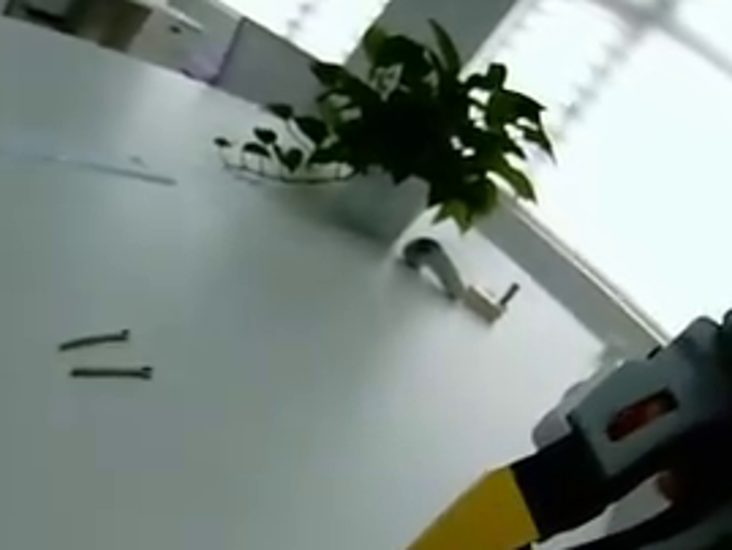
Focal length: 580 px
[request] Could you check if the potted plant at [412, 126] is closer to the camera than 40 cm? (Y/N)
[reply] N
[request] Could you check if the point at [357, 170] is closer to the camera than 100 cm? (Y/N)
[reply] Y
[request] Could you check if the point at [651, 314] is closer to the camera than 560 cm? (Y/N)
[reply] Y
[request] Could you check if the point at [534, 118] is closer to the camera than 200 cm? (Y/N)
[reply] Y
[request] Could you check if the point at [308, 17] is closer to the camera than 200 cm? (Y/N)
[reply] N
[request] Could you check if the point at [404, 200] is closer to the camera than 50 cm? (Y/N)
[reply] N
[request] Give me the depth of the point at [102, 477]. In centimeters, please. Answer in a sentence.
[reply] I'd estimate 23.0 cm.
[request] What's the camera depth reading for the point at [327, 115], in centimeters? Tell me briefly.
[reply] Maybe 89.0 cm.
